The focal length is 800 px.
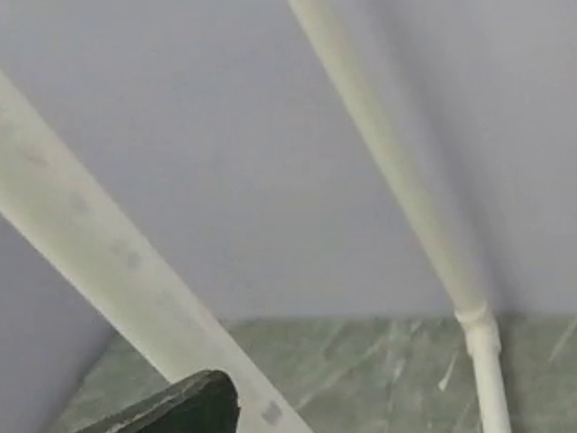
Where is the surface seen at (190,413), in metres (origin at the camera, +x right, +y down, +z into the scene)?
(-0.015, 0.032, 0.136)

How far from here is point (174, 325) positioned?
272 mm

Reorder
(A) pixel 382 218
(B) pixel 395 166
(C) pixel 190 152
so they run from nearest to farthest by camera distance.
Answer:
(B) pixel 395 166 → (A) pixel 382 218 → (C) pixel 190 152

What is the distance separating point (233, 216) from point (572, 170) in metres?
0.39

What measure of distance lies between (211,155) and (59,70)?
6.43 inches

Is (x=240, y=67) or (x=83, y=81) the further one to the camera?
(x=83, y=81)

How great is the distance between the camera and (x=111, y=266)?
0.26 meters

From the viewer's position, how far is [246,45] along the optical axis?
2.428ft

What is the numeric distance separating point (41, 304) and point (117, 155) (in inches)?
10.32

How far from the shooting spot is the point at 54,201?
246 mm

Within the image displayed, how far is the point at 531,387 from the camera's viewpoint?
0.72 m

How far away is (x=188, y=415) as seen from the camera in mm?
135

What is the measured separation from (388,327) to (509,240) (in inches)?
7.80

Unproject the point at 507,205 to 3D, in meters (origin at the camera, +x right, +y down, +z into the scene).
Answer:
(0.200, -0.012, 0.719)

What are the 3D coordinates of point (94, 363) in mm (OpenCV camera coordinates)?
(-240, 191, 1103)

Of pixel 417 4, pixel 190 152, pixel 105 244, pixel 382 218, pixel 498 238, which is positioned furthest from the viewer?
pixel 190 152

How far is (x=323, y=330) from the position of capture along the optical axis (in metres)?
0.93

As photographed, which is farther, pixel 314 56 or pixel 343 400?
pixel 343 400

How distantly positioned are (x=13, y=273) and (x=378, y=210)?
489 mm

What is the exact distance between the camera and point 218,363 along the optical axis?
0.28 meters

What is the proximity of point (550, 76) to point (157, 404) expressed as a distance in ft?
1.80

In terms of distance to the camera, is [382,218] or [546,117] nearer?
[546,117]

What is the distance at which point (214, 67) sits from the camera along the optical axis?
77.6cm
